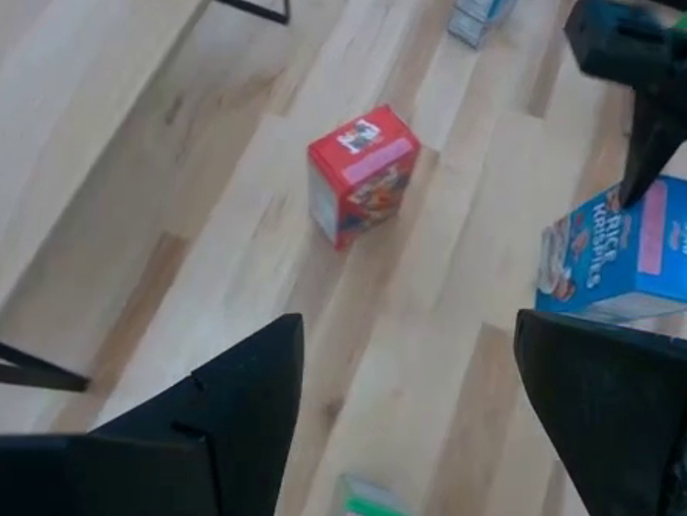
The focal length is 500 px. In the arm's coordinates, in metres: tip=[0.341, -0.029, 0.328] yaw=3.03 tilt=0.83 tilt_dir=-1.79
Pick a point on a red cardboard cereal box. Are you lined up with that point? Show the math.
Red cardboard cereal box: at (363, 158)
Where the gripper would land, going straight down: (330, 459)
Gap right in the picture ≈ 0.009 m
Gap up in the picture ≈ 0.183 m
Picture right, in the arm's axes = (cos(yaw), sin(yaw)) = (cos(3.03), sin(3.03)) = (-0.994, 0.111)
Picture up, in the arm's axes = (-sin(yaw), cos(yaw)) = (-0.111, -0.994)
Move = gap right × picture right + gap up × picture up = 0.009 × (-0.994, 0.111) + 0.183 × (-0.111, -0.994) = (-0.029, -0.181) m
New position = tip + move = (0.341, -0.029) + (-0.029, -0.181) = (0.312, -0.210) m
Distance to move = √((-0.029)² + (-0.181)²) = 0.183 m
Lined up (within 0.02 m)? 0.183 ≥ 0.02, so no
